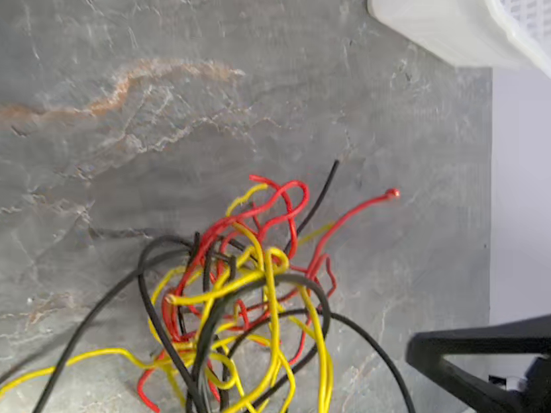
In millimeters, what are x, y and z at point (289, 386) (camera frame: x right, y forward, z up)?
(8, 329, -123)

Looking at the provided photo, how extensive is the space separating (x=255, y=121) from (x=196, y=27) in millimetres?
71

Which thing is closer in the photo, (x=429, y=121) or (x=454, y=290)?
(x=429, y=121)

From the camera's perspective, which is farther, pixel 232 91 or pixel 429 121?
pixel 429 121

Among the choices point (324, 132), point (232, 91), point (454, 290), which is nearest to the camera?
point (232, 91)

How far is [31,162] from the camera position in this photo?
192mm

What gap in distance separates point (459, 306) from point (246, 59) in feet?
1.40

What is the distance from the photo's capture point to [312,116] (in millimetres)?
367

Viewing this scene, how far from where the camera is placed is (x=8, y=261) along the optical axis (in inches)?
7.15

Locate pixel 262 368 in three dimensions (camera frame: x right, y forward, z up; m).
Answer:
(-0.011, 0.312, -0.106)

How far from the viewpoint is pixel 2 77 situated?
0.18 metres

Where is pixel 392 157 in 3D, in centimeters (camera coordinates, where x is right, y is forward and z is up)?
(10.7, 46.8, 4.3)

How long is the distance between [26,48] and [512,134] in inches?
26.88

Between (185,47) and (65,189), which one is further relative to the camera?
(185,47)

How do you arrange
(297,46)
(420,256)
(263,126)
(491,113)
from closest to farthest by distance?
(263,126) < (297,46) < (420,256) < (491,113)

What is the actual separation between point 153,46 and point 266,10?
0.11 m

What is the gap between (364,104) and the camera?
43.0cm

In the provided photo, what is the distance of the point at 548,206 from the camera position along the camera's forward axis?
69.3cm

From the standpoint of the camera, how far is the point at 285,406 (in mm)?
325

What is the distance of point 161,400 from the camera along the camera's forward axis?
24.4 cm

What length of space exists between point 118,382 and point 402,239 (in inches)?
13.22

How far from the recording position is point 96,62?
22.1 cm

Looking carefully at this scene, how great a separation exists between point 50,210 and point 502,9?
0.34 m
